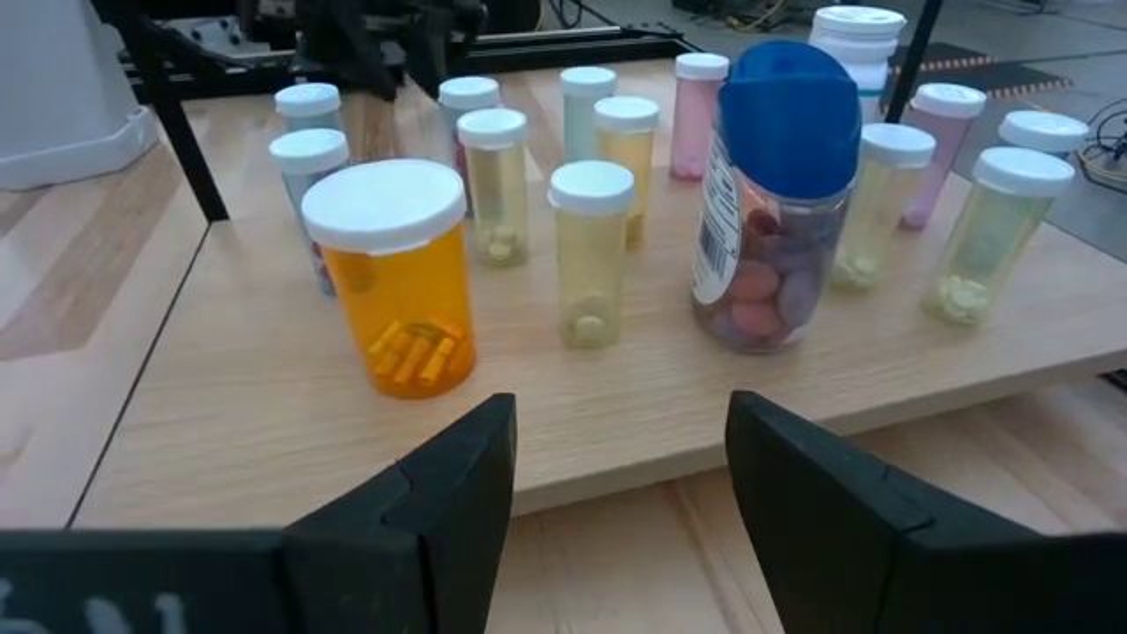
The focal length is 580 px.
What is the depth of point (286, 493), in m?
0.165
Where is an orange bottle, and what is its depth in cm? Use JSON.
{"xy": [397, 277], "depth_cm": 16.3}
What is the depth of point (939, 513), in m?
0.062
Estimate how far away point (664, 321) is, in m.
0.226
